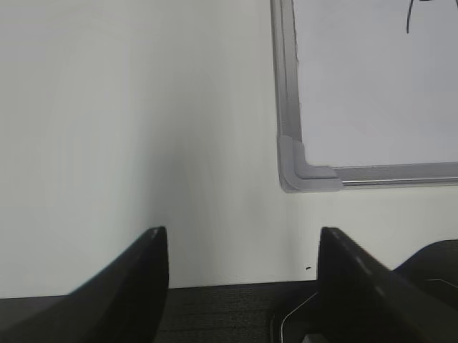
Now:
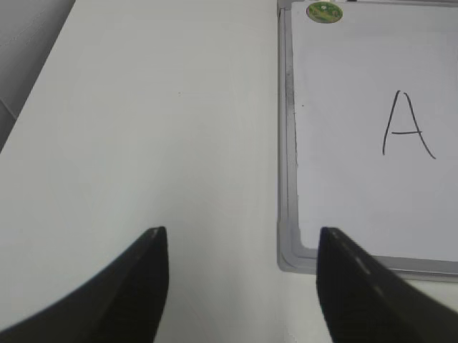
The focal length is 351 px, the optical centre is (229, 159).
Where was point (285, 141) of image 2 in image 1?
[280, 30]
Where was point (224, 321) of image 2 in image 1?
[226, 253]
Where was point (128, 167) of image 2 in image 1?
[91, 89]
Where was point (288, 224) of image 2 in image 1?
[290, 139]
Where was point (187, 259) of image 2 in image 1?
[178, 193]
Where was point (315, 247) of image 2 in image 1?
[322, 163]
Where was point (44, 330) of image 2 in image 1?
on the gripper
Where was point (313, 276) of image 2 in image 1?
[320, 195]
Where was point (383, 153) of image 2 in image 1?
[407, 31]
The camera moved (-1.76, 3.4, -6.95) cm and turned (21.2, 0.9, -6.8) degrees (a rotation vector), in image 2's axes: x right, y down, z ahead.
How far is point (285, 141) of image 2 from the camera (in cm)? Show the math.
Match in image 1: (280, 30)
Lens distortion: small
With the camera's turn undone = (280, 30) rotated by (-21.2, -0.9, 6.8) degrees = (278, 171)
Disparity in y = 171 - 141 = 30 px
Pixels from centre = 171 - 159 = 12 px
Depth = (focal length * move down - pixels from centre * move ahead) / disparity = (351 * 3.4 - 12 * (-6.95)) / 30 = (1193.4 - (-83.4)) / 30 = 1276.8 / 30 = 42.6 cm
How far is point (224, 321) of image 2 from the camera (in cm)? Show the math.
Match in image 1: (226, 253)
Lens distortion: small
With the camera's turn undone = (226, 253) rotated by (-21.2, -0.9, 6.8) degrees = (197, 414)
Disparity in y = 414 - 321 = 93 px
Pixels from centre = 414 - 159 = 255 px
Depth = (focal length * move down - pixels from centre * move ahead) / disparity = (351 * 3.4 - 255 * (-6.95)) / 93 = (1193.4 - (-1772.25)) / 93 = 2965.65 / 93 = 31.9 cm
